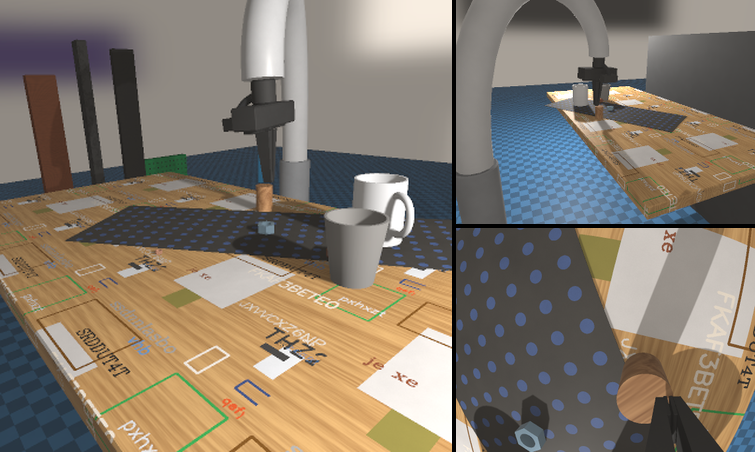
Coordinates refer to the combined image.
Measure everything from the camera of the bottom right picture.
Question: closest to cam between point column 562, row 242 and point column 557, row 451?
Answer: Pretty sure it's point column 562, row 242.

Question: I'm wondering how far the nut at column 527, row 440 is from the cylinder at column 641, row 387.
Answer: Estimated: 14.4 centimetres.

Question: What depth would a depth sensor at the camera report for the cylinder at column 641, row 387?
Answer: It's roughly 10.2 centimetres from the lens.

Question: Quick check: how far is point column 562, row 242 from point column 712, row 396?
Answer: About 17.5 centimetres, straight-line.

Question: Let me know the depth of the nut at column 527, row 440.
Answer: 17.4 centimetres or so.

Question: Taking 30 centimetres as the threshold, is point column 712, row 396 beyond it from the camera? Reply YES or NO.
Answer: NO.

